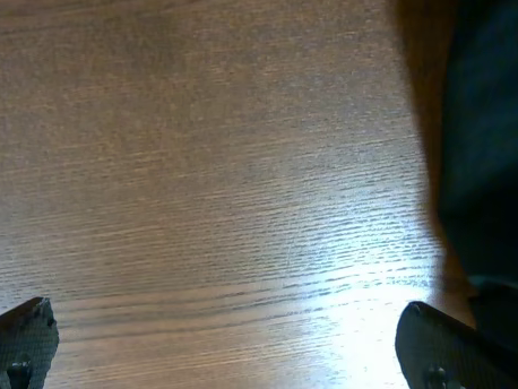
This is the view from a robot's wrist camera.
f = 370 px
| required lateral move for the black garment at (515, 204) | right |
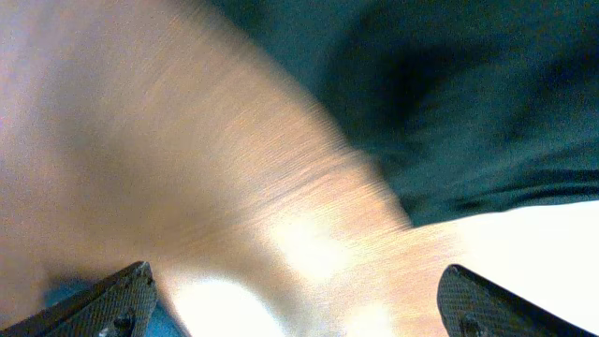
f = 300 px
| required lateral move for the black garment at (454, 84) | right |
